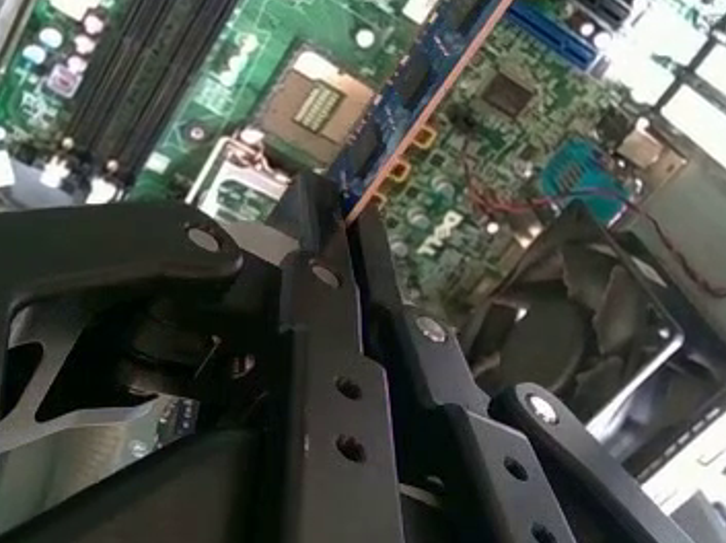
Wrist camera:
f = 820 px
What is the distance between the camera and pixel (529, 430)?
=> The camera is 11.2 cm from pixel (529, 430).
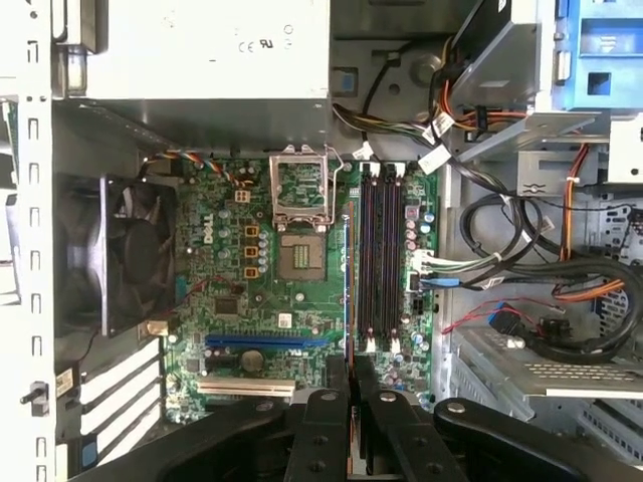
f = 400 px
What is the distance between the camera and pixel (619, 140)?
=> The camera is 19.8 cm from pixel (619, 140).
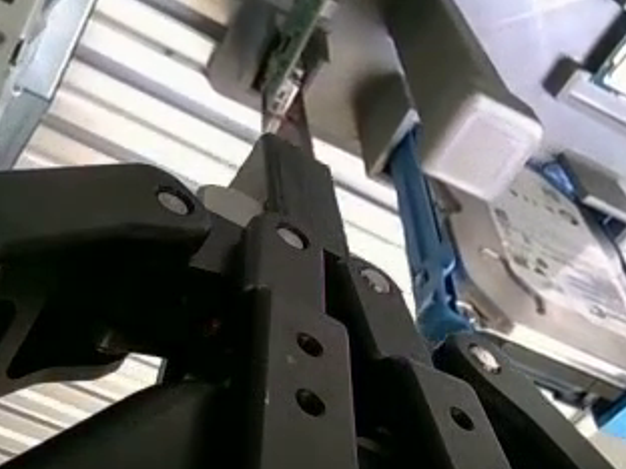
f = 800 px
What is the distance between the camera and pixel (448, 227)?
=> The camera is 29.4 cm from pixel (448, 227).
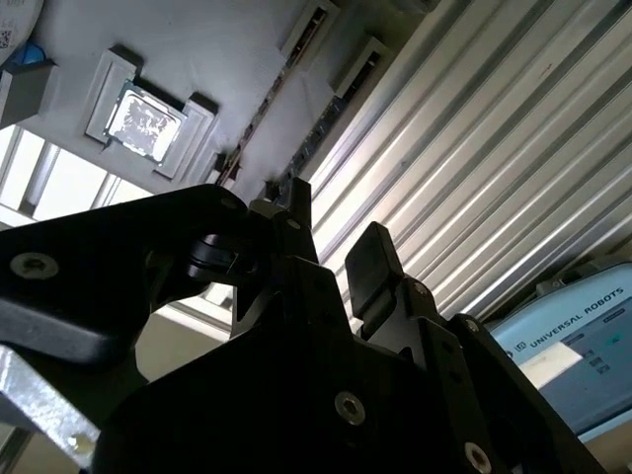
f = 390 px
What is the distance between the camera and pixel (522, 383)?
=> The camera is 9.4 cm from pixel (522, 383).
